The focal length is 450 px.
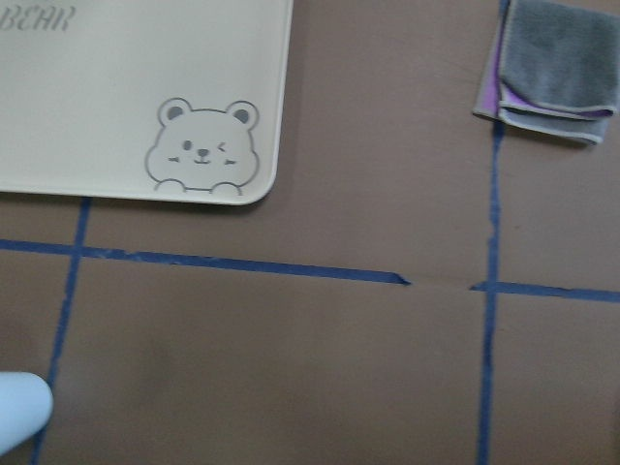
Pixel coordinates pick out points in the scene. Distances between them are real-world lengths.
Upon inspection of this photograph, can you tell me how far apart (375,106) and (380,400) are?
28.1cm

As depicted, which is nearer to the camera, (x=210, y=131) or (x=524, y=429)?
(x=524, y=429)

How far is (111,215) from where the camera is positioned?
43.9cm

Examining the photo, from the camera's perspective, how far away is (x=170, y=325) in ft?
1.372

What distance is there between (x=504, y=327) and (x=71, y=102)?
1.575 feet

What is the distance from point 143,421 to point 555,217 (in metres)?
0.424

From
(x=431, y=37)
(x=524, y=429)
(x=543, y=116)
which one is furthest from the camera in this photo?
(x=431, y=37)

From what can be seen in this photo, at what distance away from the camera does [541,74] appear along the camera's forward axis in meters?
0.433

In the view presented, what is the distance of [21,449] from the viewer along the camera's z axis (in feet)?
1.322

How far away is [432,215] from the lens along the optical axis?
0.427 m

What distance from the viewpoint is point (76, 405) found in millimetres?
408

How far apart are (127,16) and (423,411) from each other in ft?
1.623

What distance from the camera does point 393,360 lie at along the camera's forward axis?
15.94 inches

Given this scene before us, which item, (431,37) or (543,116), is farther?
(431,37)

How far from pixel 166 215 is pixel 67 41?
22.4 cm

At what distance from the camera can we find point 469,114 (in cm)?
44.3

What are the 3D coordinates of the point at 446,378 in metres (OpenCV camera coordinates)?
(0.121, 0.132, 0.400)

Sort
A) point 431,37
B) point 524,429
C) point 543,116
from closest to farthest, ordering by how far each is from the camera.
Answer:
point 524,429 < point 543,116 < point 431,37

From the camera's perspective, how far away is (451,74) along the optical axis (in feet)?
1.480

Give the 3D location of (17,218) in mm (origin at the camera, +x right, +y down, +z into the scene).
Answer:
(-290, -12, 442)

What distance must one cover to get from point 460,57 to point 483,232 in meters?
0.181

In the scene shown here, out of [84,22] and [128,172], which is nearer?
[128,172]

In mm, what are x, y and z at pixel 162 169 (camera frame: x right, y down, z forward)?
(-148, -61, 444)
